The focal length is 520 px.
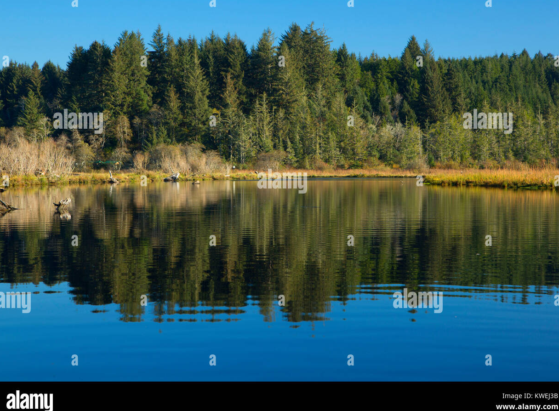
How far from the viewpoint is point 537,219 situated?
24.9 m

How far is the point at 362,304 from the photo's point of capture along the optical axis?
1115 centimetres

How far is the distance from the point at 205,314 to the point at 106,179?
208 ft

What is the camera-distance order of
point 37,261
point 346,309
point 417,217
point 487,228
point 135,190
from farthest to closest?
point 135,190
point 417,217
point 487,228
point 37,261
point 346,309

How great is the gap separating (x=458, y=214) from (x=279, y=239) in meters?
12.2

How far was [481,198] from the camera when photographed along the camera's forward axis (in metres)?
38.8

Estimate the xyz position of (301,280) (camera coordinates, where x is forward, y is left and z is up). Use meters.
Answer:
(13.16, -0.55, -1.87)

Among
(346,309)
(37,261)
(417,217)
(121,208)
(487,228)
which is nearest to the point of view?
(346,309)

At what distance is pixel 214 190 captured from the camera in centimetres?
5215

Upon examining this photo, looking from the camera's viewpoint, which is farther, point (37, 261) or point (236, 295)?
point (37, 261)

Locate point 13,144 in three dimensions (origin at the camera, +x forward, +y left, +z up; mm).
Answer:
(77161, 39127, 8949)

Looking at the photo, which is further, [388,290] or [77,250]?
[77,250]

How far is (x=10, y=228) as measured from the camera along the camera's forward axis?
23366mm

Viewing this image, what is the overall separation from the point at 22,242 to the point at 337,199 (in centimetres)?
2402

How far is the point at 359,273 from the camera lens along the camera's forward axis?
14178 millimetres

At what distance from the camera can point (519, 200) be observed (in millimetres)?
36037

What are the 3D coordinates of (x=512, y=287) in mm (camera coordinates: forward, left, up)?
(12528, -5573, -1953)

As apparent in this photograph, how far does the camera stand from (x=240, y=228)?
23265 mm

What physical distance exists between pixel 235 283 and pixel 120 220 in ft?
49.5

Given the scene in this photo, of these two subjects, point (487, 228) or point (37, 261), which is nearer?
point (37, 261)

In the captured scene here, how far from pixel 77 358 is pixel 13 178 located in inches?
2099

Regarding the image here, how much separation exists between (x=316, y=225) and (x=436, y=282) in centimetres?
1115
